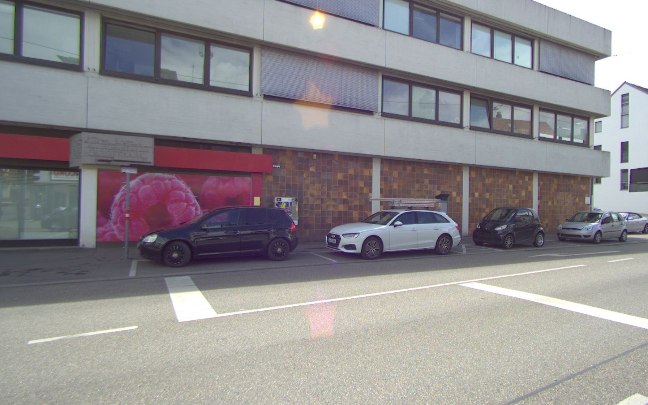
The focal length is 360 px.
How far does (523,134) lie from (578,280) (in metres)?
14.8

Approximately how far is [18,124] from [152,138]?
11.5ft

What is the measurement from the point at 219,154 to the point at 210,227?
13.9 feet

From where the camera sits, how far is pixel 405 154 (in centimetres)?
1549

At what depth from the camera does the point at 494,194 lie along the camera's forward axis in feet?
61.0

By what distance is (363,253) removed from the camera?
10.4 meters

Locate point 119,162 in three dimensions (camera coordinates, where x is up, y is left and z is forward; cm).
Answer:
(102, 545, 960)

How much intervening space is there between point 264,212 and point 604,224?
1610cm

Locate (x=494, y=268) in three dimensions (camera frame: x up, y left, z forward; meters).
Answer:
(-1.52, -4.06, 8.38)

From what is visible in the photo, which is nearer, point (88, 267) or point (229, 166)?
point (88, 267)

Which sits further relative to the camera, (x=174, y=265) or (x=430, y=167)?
(x=430, y=167)

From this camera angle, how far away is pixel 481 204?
59.6ft

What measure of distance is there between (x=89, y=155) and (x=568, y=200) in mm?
24174

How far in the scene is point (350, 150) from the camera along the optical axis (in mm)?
14815

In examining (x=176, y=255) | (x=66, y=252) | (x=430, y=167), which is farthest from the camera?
(x=430, y=167)

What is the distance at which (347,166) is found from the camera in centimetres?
1498

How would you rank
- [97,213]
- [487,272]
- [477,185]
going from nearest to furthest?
[487,272] → [97,213] → [477,185]

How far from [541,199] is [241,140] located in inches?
676

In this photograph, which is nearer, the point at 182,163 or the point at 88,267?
the point at 88,267

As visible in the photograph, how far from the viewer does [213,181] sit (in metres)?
12.8

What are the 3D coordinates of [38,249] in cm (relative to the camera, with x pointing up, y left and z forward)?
(-128, 804, 1019)

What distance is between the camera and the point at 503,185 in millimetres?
18853

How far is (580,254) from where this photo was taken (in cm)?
1124
